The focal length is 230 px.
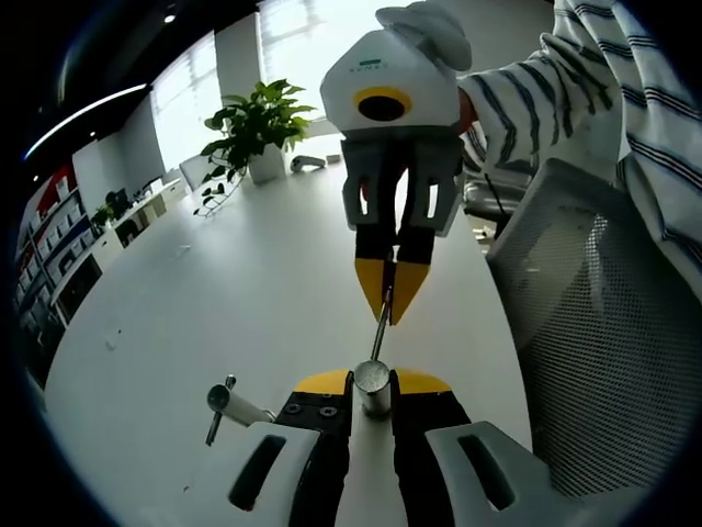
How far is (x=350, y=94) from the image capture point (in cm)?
8.9

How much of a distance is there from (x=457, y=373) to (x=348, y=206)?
0.524ft

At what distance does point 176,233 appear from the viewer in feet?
1.650

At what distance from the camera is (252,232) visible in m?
0.411

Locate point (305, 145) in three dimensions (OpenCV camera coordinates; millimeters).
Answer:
(-381, -757, 1259)

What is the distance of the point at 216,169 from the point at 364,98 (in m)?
0.704

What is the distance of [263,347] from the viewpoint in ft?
0.687

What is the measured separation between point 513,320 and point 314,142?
4.845ft

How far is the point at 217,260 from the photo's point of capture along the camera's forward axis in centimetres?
35.0

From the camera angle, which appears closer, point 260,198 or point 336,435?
point 336,435

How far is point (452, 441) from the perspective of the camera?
49 millimetres

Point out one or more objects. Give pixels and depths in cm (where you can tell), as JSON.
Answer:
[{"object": "thin cotter pin", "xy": [381, 323]}, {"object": "potted plant", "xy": [255, 131], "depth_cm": 56.4}, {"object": "upright metal pin", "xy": [373, 387], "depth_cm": 10.8}]

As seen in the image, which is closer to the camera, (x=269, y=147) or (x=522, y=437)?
(x=522, y=437)

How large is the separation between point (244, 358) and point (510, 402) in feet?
0.824

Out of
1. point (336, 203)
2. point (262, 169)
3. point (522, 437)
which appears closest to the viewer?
point (522, 437)

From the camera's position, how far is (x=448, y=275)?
0.263 m

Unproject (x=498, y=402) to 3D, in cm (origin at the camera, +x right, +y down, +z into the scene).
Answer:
(10.7, 10.9, 14.1)

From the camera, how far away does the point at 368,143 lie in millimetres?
141
